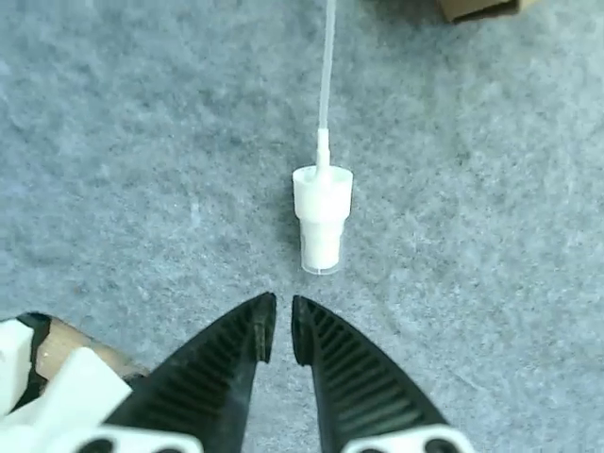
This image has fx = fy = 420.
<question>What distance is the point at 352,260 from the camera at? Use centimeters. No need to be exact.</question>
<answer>~19 cm</answer>
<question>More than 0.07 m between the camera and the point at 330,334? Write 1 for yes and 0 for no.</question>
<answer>1</answer>
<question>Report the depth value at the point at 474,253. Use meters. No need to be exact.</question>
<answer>~0.20 m</answer>
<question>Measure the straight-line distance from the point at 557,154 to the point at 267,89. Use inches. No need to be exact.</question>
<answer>~5 in</answer>
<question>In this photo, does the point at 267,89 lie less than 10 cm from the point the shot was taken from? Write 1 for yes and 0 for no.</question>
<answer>0</answer>
